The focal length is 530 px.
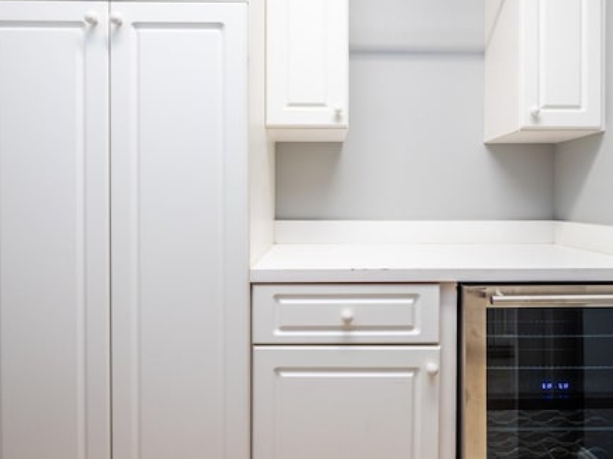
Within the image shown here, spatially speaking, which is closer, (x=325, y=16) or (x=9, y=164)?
(x=9, y=164)

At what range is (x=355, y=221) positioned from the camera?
2154 millimetres

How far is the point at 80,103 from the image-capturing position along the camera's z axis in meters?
1.44

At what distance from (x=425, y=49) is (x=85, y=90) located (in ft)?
4.32

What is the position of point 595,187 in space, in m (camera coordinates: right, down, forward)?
(1.03, -0.15, 1.85)

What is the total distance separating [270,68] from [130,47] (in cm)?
50

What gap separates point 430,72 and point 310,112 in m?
0.65

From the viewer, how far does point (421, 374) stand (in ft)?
4.83

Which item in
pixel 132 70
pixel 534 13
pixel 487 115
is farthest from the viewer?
pixel 487 115

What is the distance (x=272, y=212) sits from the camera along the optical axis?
207cm

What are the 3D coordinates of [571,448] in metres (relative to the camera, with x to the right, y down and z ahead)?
(0.75, 0.62, 1.51)

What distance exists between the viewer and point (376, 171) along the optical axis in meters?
2.16

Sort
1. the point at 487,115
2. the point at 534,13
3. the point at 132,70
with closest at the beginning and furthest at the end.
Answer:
the point at 132,70 < the point at 534,13 < the point at 487,115

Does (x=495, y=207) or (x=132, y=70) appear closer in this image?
(x=132, y=70)

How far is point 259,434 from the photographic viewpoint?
1.49 meters

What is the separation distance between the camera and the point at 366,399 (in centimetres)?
148

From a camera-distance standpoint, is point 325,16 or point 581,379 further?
point 325,16

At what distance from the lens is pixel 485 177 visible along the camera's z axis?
215 cm

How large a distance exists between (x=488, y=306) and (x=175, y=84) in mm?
1041

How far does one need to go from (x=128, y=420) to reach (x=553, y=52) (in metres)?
1.74

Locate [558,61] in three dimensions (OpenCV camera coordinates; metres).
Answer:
(0.85, -0.57, 1.74)

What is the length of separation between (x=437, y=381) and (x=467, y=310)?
21 cm

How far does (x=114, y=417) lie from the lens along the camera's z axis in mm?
1490
